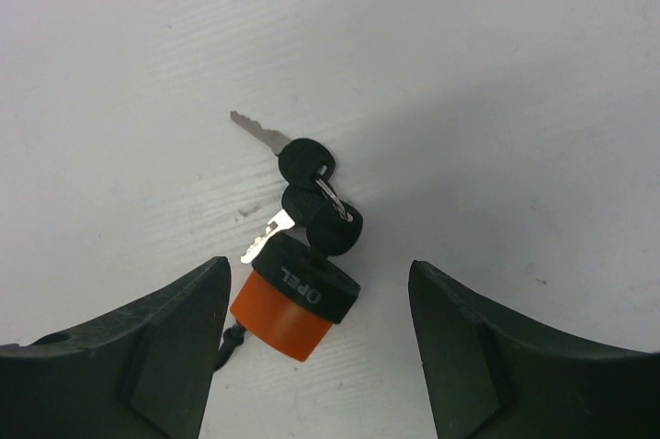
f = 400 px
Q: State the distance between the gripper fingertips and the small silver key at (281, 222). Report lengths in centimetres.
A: It measures 4.0 cm.
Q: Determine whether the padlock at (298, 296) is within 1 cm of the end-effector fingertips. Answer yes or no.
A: No
